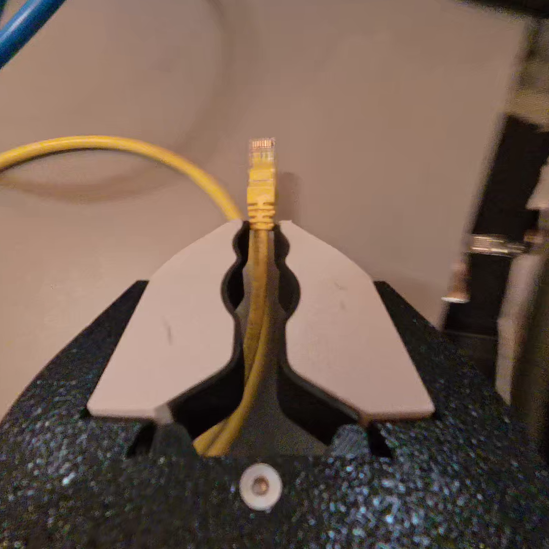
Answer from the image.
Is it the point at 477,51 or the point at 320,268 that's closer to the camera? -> the point at 320,268
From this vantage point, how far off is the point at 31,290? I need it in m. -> 0.163m
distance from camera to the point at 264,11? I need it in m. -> 0.190m
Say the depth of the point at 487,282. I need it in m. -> 0.207m
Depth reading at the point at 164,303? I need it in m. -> 0.087m
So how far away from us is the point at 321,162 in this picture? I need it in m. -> 0.183m
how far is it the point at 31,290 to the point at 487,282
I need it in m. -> 0.248m
